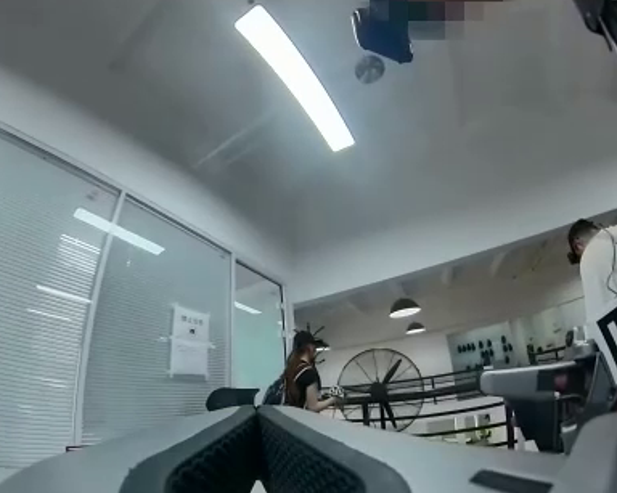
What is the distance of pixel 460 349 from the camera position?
19.583 ft

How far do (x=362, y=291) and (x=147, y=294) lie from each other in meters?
2.198

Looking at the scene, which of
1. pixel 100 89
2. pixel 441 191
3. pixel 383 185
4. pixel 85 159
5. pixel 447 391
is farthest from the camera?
pixel 383 185

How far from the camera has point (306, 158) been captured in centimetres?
296.1

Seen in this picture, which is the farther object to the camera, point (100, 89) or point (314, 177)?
point (314, 177)

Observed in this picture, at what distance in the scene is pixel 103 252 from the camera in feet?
3.554

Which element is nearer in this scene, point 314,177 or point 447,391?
point 447,391

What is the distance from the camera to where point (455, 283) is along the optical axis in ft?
20.145

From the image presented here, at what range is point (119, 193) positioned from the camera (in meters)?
1.309

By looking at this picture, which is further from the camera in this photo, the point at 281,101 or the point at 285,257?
the point at 285,257

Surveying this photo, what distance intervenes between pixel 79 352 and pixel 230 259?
1.463m

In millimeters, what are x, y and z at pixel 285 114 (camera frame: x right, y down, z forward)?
(-200, -1375, 2432)

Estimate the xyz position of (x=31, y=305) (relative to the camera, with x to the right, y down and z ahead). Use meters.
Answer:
(-1.237, 0.220, 0.639)

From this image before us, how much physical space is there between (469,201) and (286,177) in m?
2.155

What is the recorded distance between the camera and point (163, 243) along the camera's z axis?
1.515 meters

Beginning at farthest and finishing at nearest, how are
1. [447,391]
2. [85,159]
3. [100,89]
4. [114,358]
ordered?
[447,391] → [100,89] → [85,159] → [114,358]

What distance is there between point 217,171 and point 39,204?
68.94 inches

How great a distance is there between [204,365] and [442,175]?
3191mm

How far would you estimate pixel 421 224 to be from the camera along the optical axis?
2697 mm

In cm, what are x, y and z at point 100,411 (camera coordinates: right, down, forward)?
(-98.9, 79.0, 73.0)

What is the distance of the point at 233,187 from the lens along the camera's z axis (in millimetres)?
2593

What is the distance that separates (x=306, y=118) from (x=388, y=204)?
1371mm

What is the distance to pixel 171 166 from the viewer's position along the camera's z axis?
72.03 inches
